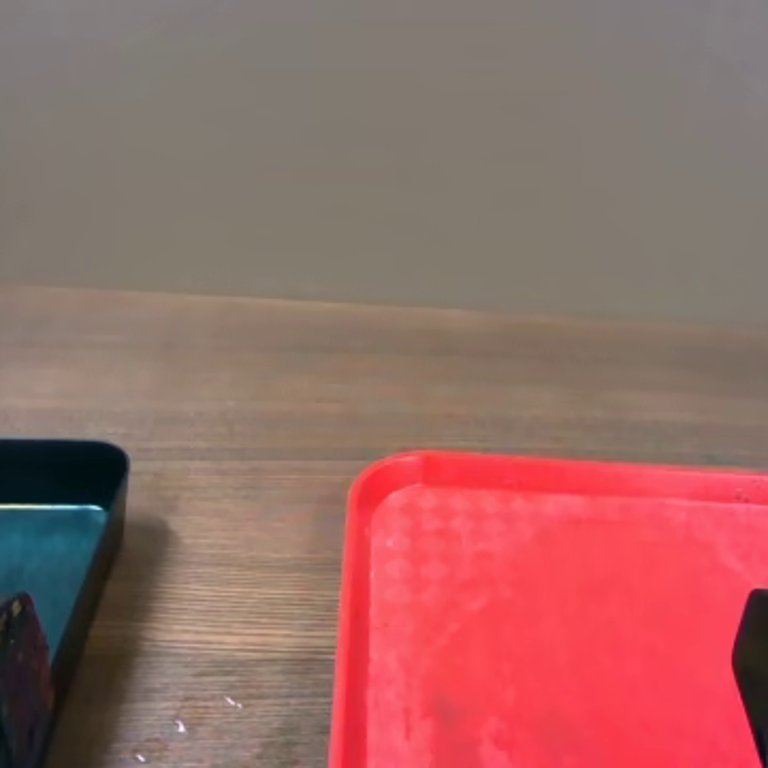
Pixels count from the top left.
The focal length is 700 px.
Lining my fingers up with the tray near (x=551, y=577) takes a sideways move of 0.08 meters to the right.
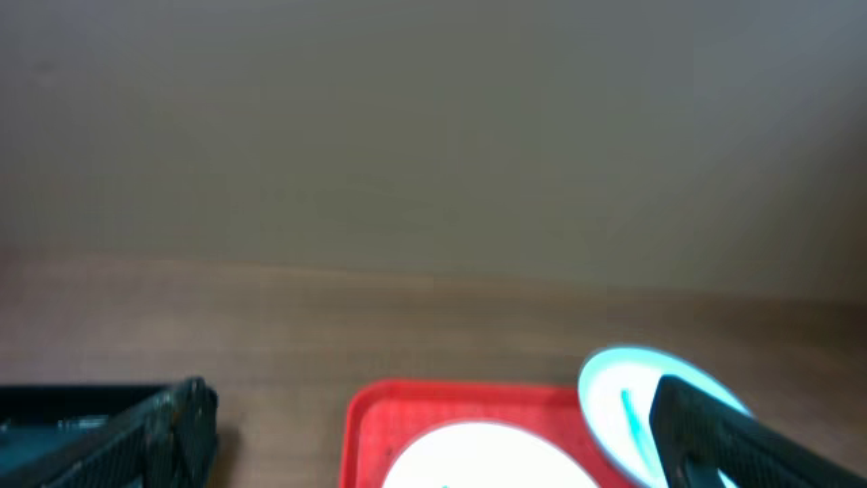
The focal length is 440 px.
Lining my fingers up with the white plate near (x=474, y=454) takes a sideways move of 0.04 meters to the right.
